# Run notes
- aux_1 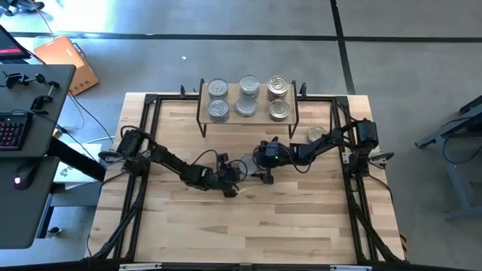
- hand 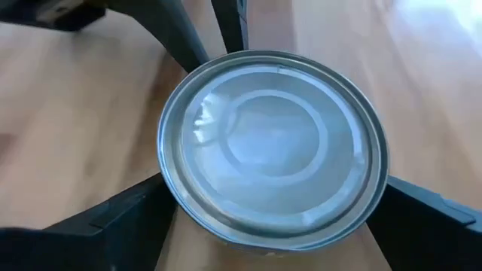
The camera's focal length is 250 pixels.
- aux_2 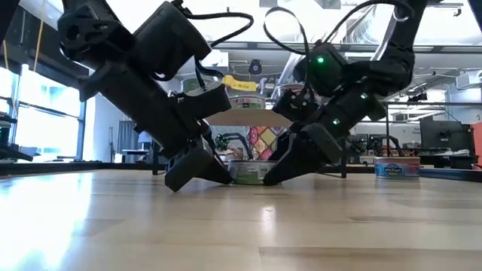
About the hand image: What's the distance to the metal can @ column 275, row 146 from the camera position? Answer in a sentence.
The metal can @ column 275, row 146 sits 84 mm from the camera.

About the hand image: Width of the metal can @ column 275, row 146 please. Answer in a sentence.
The width of the metal can @ column 275, row 146 is 77 mm.

